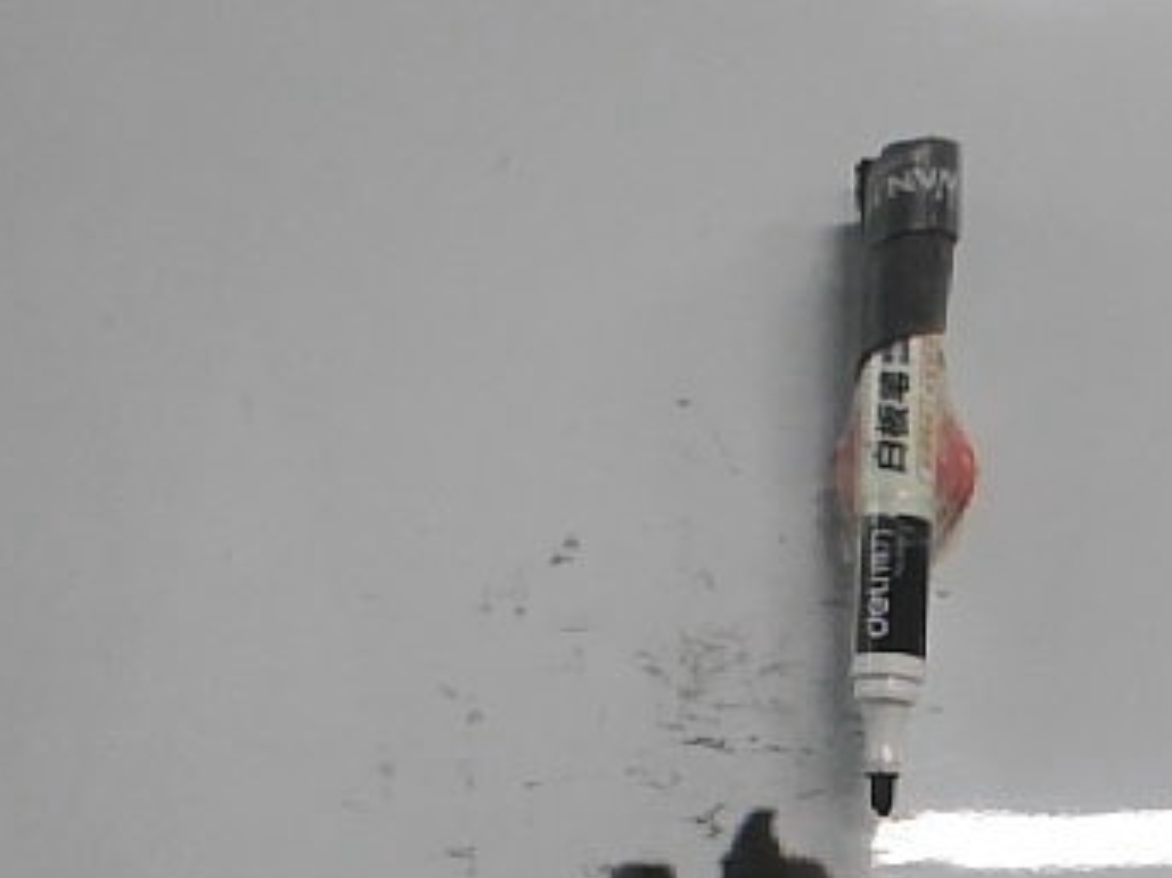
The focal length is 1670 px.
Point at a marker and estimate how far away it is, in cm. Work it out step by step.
Position in the image: (903, 456)
Endpoints: (905, 141), (905, 746)
Span in the image = 746 − 141 = 605 px
True span ≈ 12.3 cm
Distance from the camera = focal length × true span ÷ span in the image = 1670 × 12.3 ÷ 605 = 34.0 cm
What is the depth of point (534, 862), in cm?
34.1
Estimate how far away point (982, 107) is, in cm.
37.1
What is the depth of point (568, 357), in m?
0.36
